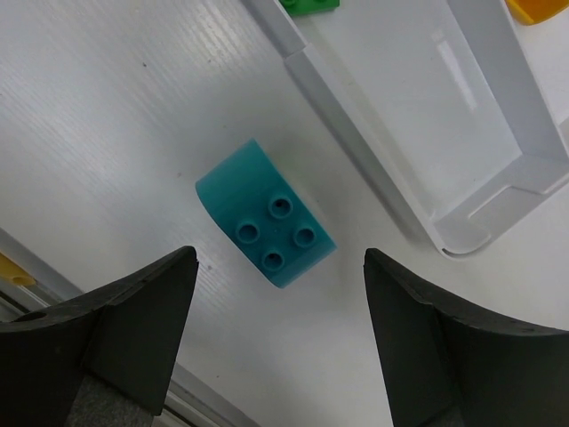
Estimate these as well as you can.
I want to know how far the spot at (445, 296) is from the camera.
9.2 cm
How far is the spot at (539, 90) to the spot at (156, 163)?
19.3 cm
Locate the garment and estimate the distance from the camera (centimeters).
not in the image
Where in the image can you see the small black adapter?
no small black adapter visible
